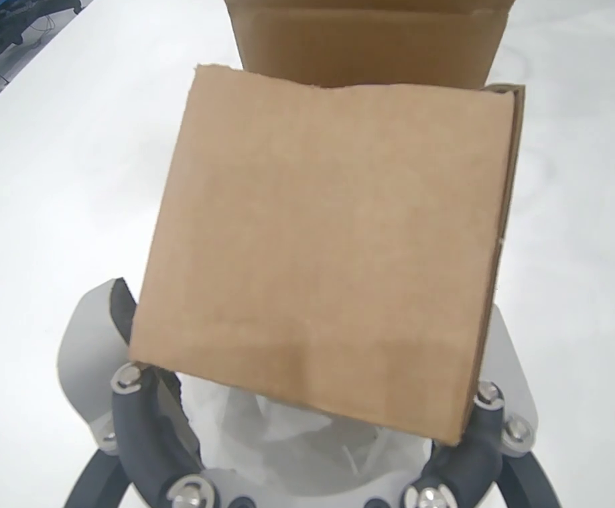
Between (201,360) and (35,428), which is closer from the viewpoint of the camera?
(201,360)

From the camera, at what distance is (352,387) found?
68 mm

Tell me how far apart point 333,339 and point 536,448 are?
112 millimetres

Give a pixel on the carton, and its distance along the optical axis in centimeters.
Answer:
[333,230], 8.0 centimeters

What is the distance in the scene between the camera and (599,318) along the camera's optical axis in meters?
0.141

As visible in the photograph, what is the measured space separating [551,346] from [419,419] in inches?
4.45

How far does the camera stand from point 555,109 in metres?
0.222

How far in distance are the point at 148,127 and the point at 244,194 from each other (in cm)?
21.4

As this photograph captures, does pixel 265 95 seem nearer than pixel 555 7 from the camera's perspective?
Yes

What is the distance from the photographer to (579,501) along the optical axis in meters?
0.103

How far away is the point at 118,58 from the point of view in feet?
1.041

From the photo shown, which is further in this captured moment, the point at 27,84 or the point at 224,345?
the point at 27,84

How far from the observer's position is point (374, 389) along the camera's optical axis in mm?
67

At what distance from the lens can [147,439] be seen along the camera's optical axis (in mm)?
69

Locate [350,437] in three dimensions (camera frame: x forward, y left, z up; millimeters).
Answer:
(125, -18, -76)

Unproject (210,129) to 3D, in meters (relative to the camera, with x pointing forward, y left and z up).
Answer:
(0.090, 0.026, 0.033)

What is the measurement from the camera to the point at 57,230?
0.205 metres

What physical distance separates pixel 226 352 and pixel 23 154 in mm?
292
